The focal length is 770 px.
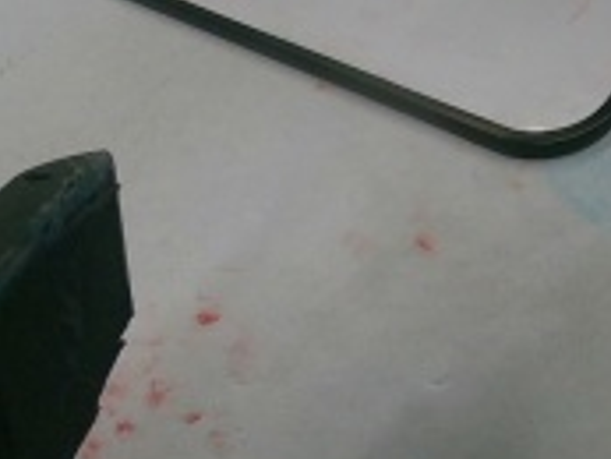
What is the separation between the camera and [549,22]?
17.7 centimetres

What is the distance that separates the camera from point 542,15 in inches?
7.05

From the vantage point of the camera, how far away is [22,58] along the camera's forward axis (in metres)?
0.22

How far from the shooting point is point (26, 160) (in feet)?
0.63

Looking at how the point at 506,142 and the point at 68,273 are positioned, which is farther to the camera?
the point at 506,142

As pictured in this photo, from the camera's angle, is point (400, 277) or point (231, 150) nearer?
point (400, 277)

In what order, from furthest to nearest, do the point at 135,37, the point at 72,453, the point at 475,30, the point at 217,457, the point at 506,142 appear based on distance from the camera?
the point at 135,37 > the point at 475,30 > the point at 506,142 > the point at 217,457 > the point at 72,453

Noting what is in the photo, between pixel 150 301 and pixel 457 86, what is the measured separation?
0.08 metres

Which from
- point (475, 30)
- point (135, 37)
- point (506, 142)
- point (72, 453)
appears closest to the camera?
point (72, 453)

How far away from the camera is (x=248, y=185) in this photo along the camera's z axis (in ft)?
0.56

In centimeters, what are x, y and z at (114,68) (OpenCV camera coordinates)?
(-5.0, -4.2, 20.6)

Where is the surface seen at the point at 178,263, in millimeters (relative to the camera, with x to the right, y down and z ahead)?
(-27, 7, 164)

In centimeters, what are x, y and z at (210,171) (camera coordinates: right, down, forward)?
(-2.1, -1.3, 17.7)

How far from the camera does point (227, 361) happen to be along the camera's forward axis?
0.485ft

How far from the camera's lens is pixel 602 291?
139 mm

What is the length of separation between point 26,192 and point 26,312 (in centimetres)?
2.1

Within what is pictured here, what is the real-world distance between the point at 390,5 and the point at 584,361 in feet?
0.34

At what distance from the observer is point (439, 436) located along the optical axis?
0.13 meters

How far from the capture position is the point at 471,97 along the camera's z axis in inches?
6.67

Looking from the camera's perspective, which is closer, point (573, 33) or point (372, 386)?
point (372, 386)

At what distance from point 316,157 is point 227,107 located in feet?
0.10

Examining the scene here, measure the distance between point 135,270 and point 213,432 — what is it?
4.3cm

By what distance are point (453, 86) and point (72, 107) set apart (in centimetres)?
9.7
